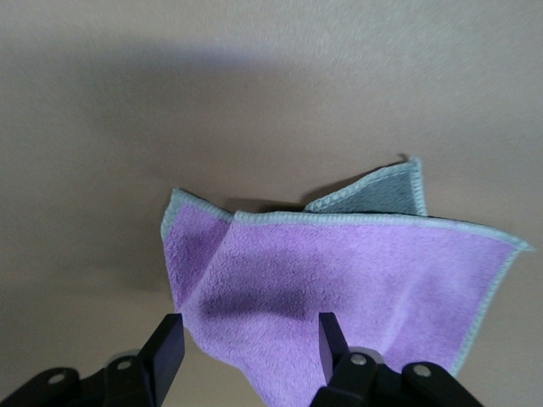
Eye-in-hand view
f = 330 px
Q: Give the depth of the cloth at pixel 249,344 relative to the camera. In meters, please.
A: 0.171 meters.
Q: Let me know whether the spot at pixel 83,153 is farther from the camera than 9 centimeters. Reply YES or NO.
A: YES
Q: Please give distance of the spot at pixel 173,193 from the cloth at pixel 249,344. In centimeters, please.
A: It comes to 8.8 centimeters.
